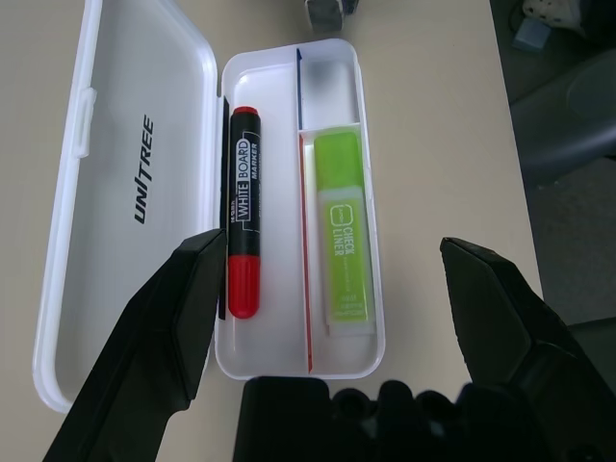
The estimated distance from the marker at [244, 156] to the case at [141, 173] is 6.1 centimeters.
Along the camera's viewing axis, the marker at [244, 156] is 21.7 centimeters out.
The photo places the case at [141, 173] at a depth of 17.4 centimeters.
